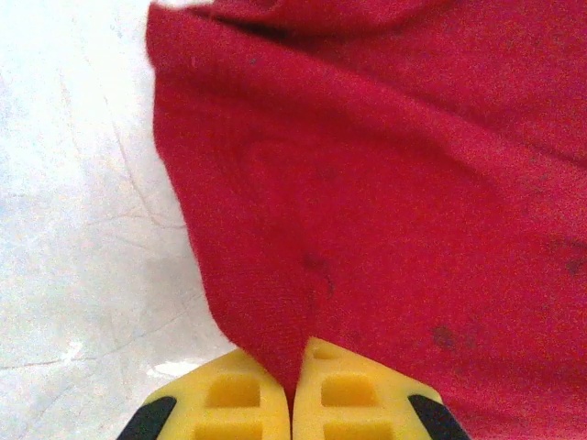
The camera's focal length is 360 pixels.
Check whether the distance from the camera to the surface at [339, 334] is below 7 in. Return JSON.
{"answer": true}
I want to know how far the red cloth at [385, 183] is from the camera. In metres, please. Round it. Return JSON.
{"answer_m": 0.13}
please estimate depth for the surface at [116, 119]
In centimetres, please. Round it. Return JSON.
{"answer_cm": 11}
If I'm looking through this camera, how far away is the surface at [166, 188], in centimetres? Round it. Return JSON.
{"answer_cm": 12}
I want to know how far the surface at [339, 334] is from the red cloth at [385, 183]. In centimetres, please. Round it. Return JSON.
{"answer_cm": 6}
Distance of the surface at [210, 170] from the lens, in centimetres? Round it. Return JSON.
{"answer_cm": 11}
